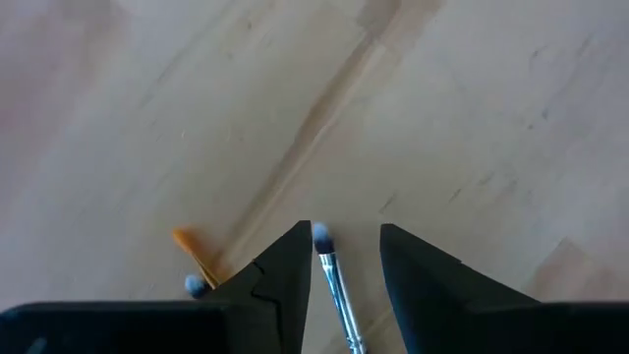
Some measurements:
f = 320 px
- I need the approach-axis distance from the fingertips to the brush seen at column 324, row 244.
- Roughly 0.008 m ahead of the tips.
